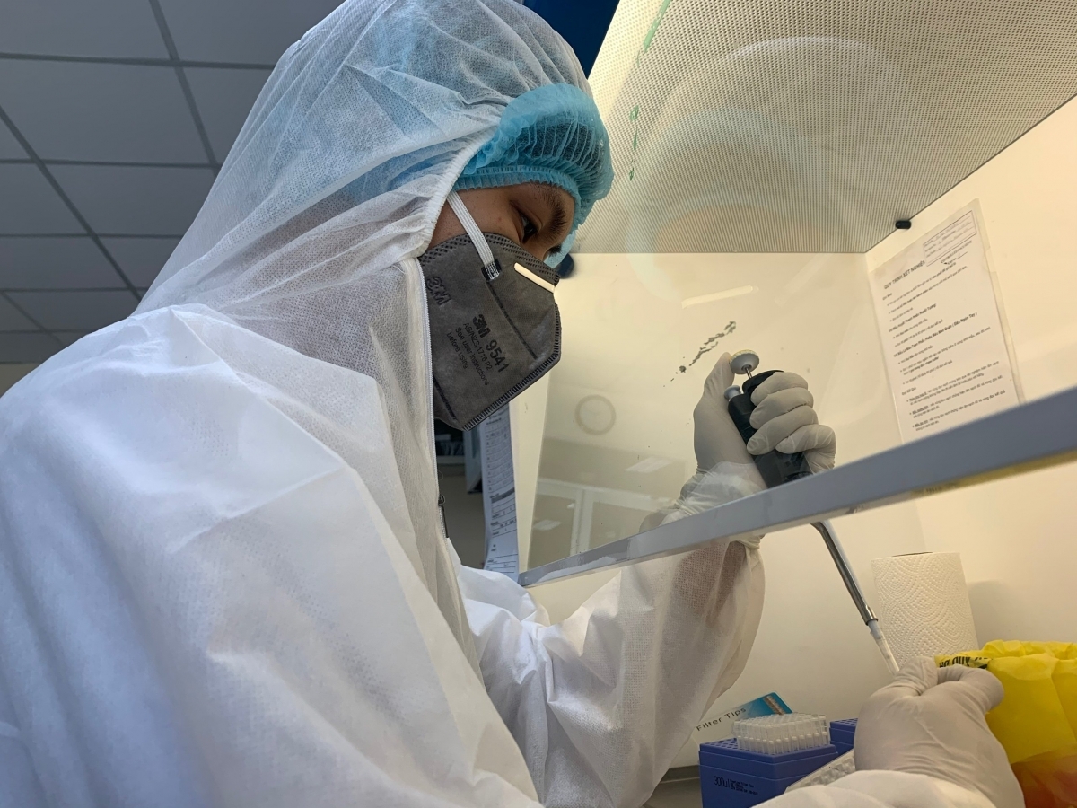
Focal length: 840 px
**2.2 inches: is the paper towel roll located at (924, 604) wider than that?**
Yes

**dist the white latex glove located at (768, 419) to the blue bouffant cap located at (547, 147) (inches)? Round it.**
16 inches

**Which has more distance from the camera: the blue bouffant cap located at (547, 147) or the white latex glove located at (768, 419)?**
The blue bouffant cap

